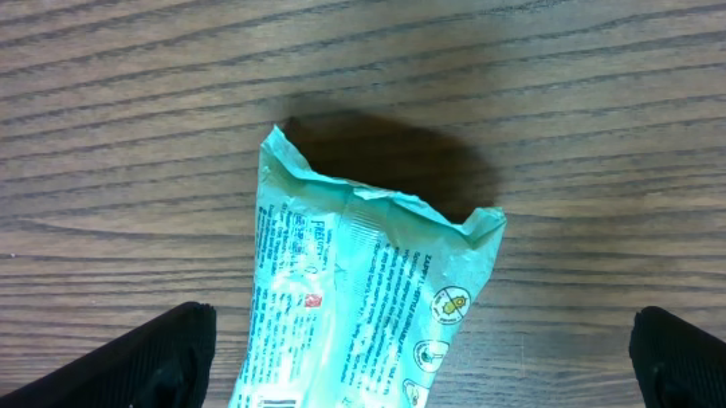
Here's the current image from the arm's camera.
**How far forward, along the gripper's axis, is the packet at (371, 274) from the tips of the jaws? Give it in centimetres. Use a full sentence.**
The forward distance from the fingertips along the gripper's axis to the packet at (371, 274) is 3.4 cm.

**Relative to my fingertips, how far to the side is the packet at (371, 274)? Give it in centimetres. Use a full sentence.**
The left-right offset of the packet at (371, 274) with respect to the end effector is 1.7 cm to the left.

